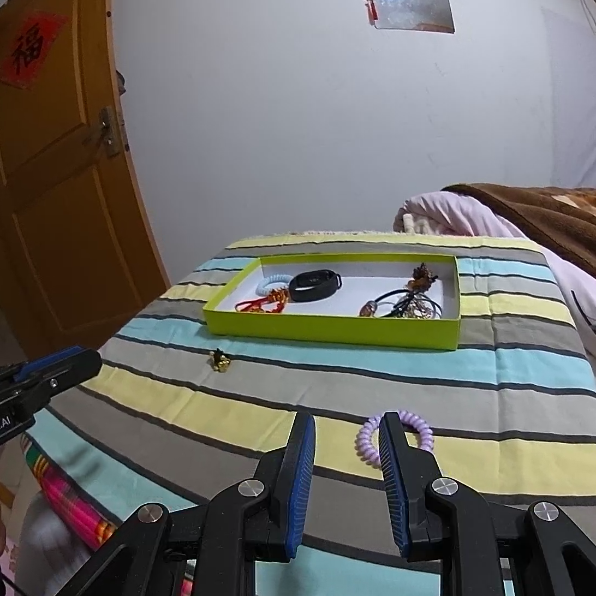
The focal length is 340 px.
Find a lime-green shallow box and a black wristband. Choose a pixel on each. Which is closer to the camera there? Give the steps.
Lime-green shallow box: pixel (333, 319), depth ≈ 31.5 cm
Black wristband: pixel (308, 286), depth ≈ 43.8 cm
Compare the depths: 31.5 < 43.8
Answer: lime-green shallow box
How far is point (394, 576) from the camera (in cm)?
15.0
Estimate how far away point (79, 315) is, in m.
1.115
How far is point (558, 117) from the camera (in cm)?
129.0
